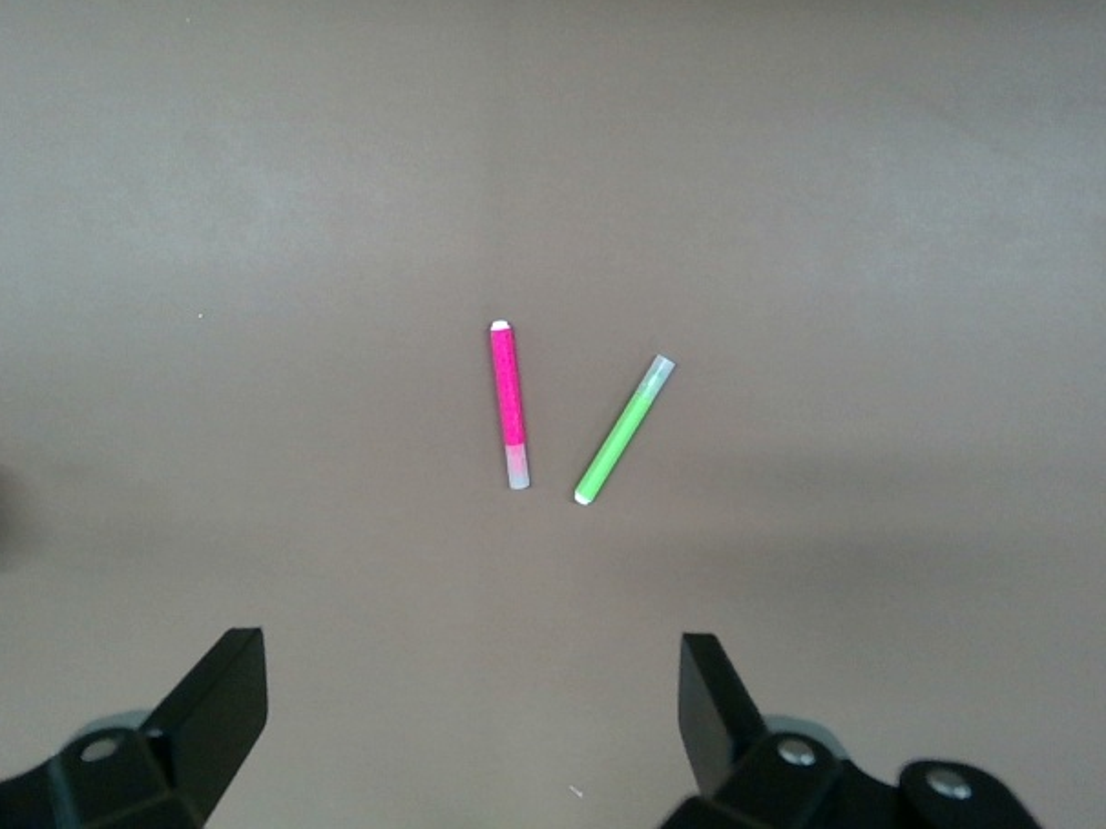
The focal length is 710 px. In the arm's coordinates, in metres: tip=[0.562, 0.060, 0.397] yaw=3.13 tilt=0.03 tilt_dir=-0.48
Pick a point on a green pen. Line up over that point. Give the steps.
Green pen: pixel (661, 367)
Where the gripper would land: (521, 419)
Offset right in the image ≈ 0.109 m
Offset up in the image ≈ 0.038 m
Image right, in the arm's axes = (cos(yaw), sin(yaw)) = (cos(3.13), sin(3.13)) = (-1.000, 0.012)
Image up, in the arm's axes = (-sin(yaw), cos(yaw)) = (-0.012, -1.000)
Move = offset right * image right + offset up * image up = 0.109 * (-1.000, 0.012) + 0.038 * (-0.012, -1.000) = (-0.109, -0.037) m
Target = tip + move = (0.562, 0.060) + (-0.109, -0.037) = (0.453, 0.023) m
Length of the move = sqrt((-0.109)^2 + (-0.037)^2) = 0.115 m
Lined up before moving (within 0.02 m)? 0.115 >= 0.02, so no
